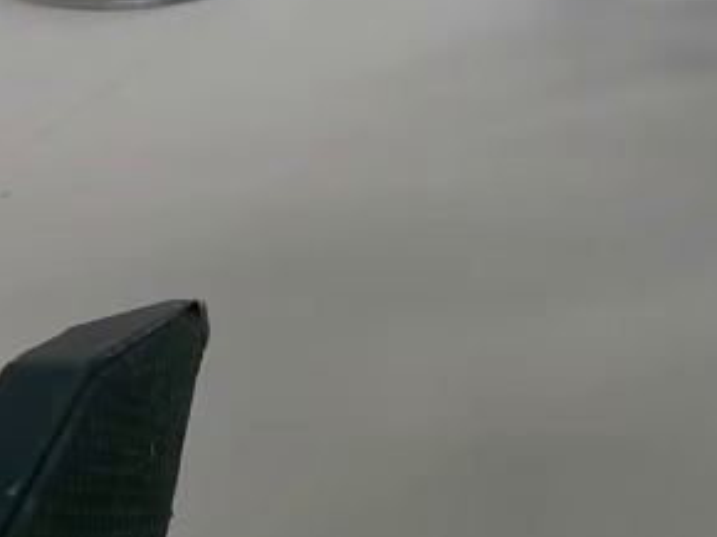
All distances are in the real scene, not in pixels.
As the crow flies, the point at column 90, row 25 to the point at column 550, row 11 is 7.5 inches.
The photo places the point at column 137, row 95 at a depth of 14.5 inches.
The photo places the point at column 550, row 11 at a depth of 15.8 inches.
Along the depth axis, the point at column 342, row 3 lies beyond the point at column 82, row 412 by 13.7 inches.
